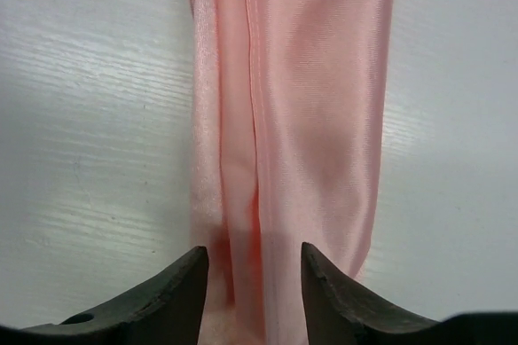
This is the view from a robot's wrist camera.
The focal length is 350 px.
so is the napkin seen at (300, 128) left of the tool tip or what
No
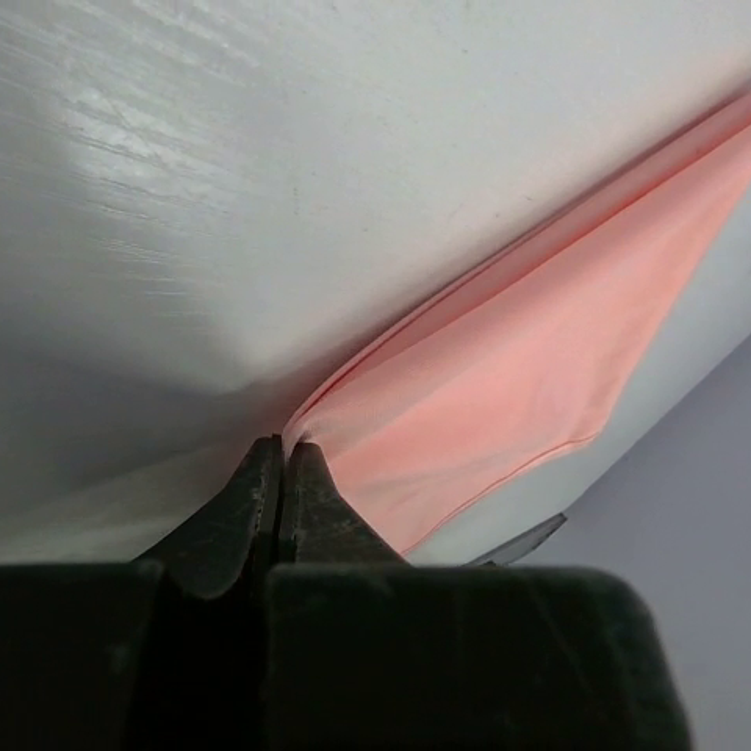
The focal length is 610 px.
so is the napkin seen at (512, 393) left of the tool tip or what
No
